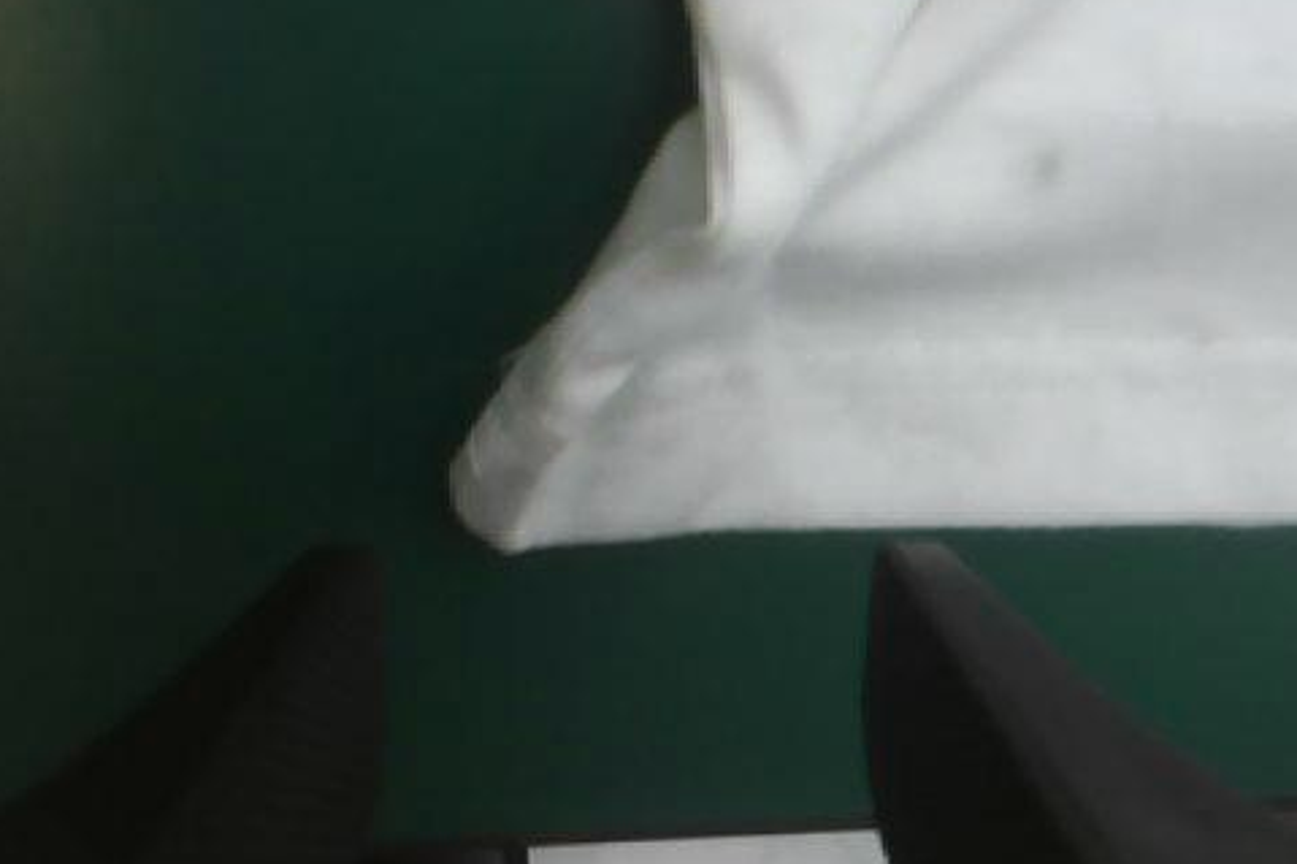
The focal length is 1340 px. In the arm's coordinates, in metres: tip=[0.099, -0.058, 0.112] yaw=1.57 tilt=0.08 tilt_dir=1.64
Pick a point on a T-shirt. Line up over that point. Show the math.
T-shirt: at (1076, 193)
Spot straight below the gripper: (607, 450)
Gap right in the picture ≈ 0.053 m
Gap up in the picture ≈ 0.027 m
Picture right, in the arm's axes = (cos(yaw), sin(yaw)) = (cos(1.57), sin(1.57)) = (0.001, 1.000)
Picture up, in the arm's axes = (-sin(yaw), cos(yaw)) = (-1.000, 0.001)
Move = gap right * picture right + gap up * picture up = 0.053 * (0.001, 1.000) + 0.027 * (-1.000, 0.001) = (-0.027, 0.053) m
New position = tip + move = (0.099, -0.058) + (-0.027, 0.053) = (0.072, -0.005) m
Distance to move = sqrt((-0.027)^2 + 0.053^2) = 0.059 m
Lined up before the move (within 0.02 m)? 0.059 >= 0.02, so no
